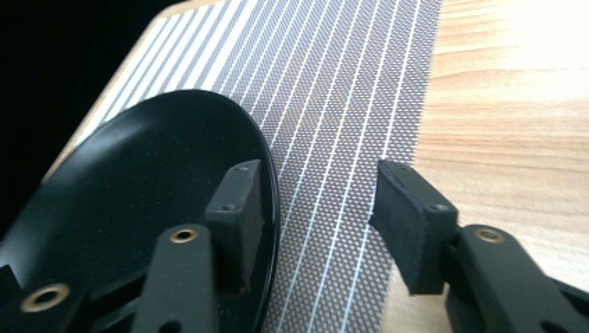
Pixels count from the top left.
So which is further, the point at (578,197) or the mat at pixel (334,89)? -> the mat at pixel (334,89)
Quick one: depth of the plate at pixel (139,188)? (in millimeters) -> 193 millimetres
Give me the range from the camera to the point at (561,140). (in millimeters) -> 109 millimetres
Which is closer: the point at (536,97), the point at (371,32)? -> the point at (536,97)
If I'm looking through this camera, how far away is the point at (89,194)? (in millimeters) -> 208 millimetres
